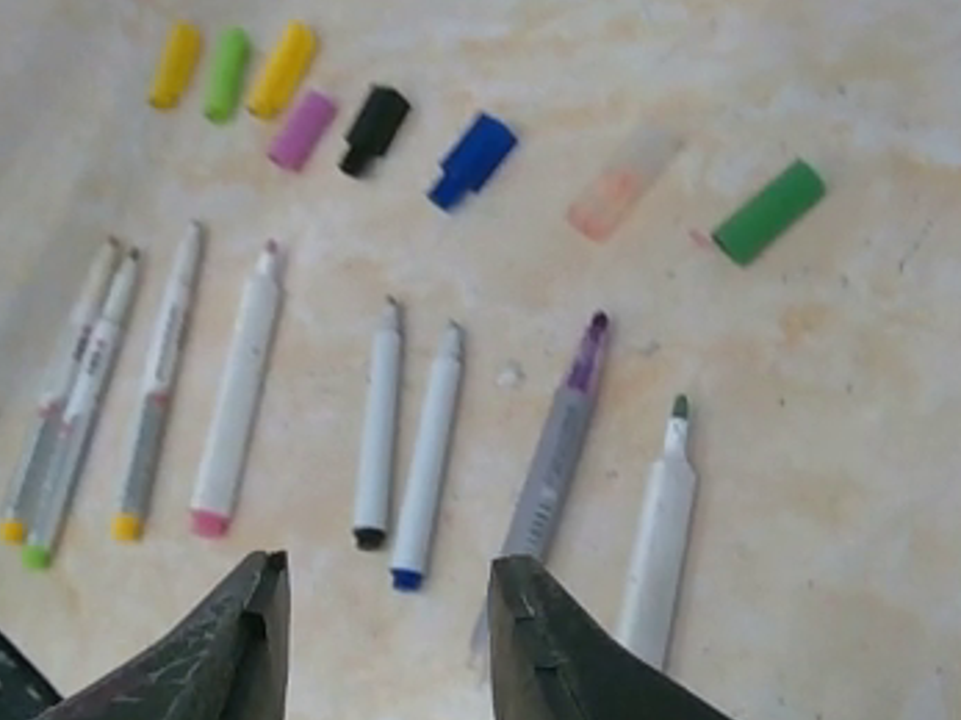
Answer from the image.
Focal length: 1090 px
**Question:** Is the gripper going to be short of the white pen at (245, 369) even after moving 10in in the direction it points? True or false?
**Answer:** False

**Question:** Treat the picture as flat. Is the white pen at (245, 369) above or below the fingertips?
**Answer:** Above

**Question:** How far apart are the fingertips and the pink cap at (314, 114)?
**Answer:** 12in

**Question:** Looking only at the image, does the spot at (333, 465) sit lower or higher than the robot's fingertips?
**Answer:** Higher

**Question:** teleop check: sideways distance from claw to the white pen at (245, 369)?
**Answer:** Left: 2in

